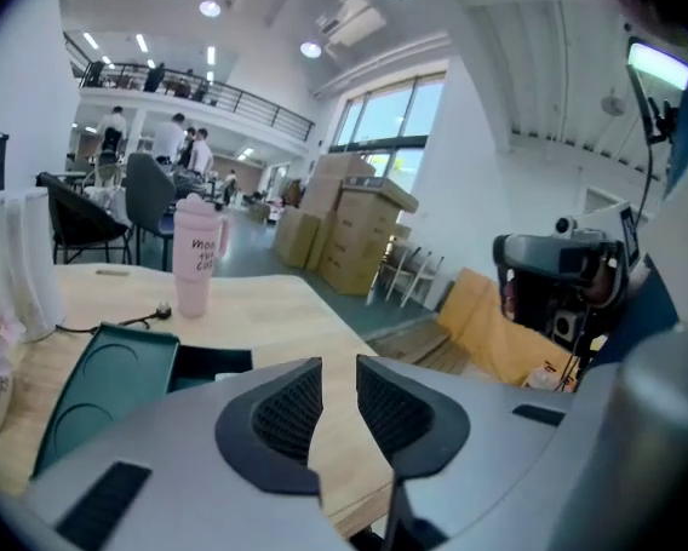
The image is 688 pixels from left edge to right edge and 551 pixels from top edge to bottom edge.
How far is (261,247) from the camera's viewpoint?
2.53 meters

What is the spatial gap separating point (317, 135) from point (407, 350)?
6014 mm

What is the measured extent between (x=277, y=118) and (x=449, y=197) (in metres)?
5.17

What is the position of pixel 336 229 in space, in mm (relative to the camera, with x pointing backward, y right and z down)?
(-2047, -87, -527)

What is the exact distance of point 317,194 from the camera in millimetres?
2248

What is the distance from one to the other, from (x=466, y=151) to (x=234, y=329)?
320.0 centimetres

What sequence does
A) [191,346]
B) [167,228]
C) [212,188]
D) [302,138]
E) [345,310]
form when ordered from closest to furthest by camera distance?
[191,346] → [167,228] → [345,310] → [212,188] → [302,138]

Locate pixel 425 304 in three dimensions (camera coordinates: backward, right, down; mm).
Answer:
(-2509, 1165, 420)

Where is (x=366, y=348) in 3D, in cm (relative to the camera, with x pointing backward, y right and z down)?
(-50.2, 6.4, 20.6)

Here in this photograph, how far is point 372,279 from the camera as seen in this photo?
211.7cm

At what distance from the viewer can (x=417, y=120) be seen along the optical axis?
2.79 meters

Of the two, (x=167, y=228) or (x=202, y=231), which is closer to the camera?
(x=202, y=231)

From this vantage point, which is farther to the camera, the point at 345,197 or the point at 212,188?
the point at 212,188

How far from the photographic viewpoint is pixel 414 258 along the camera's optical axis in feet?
7.57

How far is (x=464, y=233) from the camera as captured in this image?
2151 millimetres

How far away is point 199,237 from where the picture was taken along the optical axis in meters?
0.29

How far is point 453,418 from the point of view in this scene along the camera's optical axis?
47 mm

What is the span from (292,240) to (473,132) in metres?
2.97

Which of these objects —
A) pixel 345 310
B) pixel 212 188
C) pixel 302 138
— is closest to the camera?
pixel 345 310

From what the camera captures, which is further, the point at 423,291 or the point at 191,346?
the point at 423,291

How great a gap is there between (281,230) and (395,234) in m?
1.60

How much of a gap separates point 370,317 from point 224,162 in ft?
19.55

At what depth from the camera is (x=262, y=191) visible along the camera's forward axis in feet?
16.77
